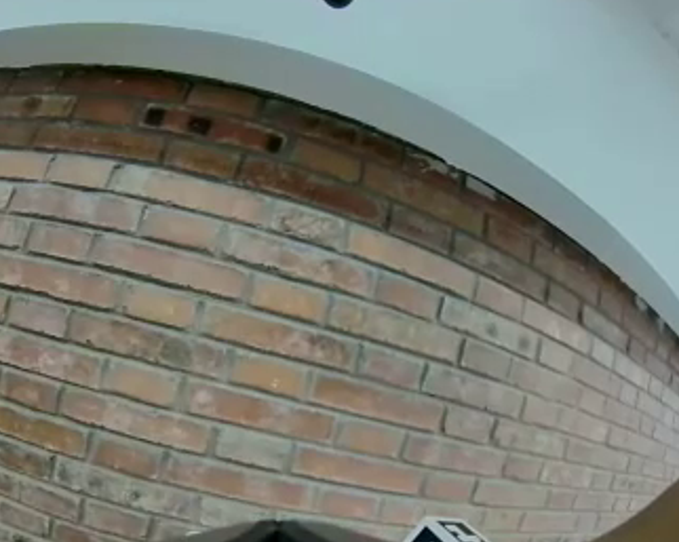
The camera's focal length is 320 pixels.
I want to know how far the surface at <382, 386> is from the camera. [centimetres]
48.7
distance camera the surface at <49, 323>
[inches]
14.1
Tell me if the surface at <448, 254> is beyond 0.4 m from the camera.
Yes.
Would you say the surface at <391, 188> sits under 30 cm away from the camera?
No.
